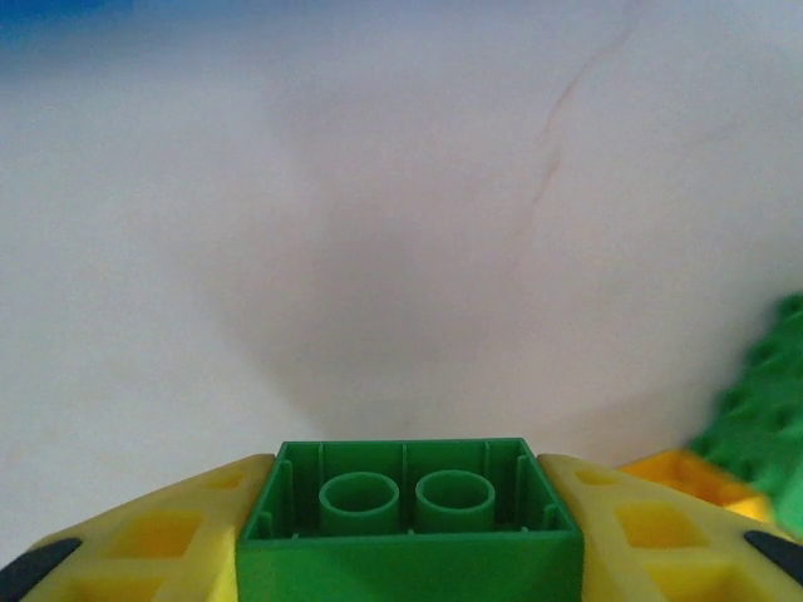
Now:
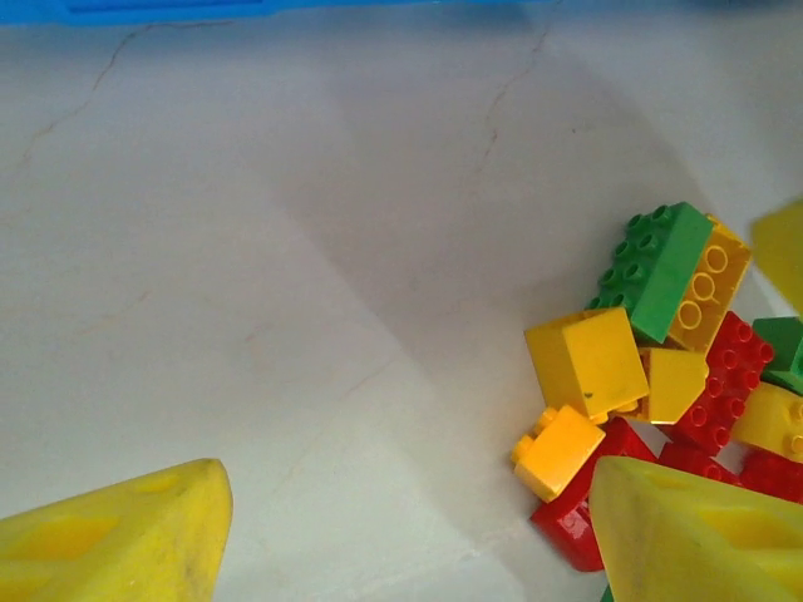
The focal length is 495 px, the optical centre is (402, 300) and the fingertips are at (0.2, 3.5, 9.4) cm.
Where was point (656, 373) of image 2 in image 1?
out of view
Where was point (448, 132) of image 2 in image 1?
[470, 167]
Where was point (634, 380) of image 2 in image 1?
out of view
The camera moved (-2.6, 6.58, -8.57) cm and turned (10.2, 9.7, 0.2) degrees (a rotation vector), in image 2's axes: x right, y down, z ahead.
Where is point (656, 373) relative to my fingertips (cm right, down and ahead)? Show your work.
Same point in image 1: out of view, so can't triangulate
Depth by eye ≈ 20.6 cm
Right of the camera = (x - centre x) × depth / focal length = (656 - 402) × 20.6 / 495 = 10.6 cm
Down from the camera = (y - centre y) × depth / focal length = (373 - 300) × 20.6 / 495 = 3.0 cm
Offset = (right, down, depth) - fingertips = (10.6, 3.0, 20.6) - (0.2, 3.5, 9.4) = (10.4, -0.5, 11.2) cm
Between the fingers? no
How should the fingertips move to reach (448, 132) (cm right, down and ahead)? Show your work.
Same point in image 1: (470, 167)
Lens distortion: small
With the camera's turn undone = (470, 167) rotated by (-10.2, -9.7, -0.2) degrees = (384, 259)
Shift in y = 259 - 132 = 127 px
Pixels from centre = 259 - 300 = -41 px
Depth = (focal length × move down - pixels from centre × move ahead) / shift = (495 × 6.58 - (-41) × (-8.57)) / 127 = (3257.1 - 351.37) / 127 = 2905.73 / 127 = 22.9 cm
Right of the camera = (x - centre x) × depth / focal length = (448 - 402) × 22.9 / 495 = 2.1 cm
Down from the camera = (y - centre y) × depth / focal length = (132 - 300) × 22.9 / 495 = -7.8 cm
Offset = (right, down, depth) - fingertips = (2.1, -7.8, 22.9) - (0.2, 3.5, 9.4) = (1.9, -11.3, 13.5) cm
Between the fingers? no
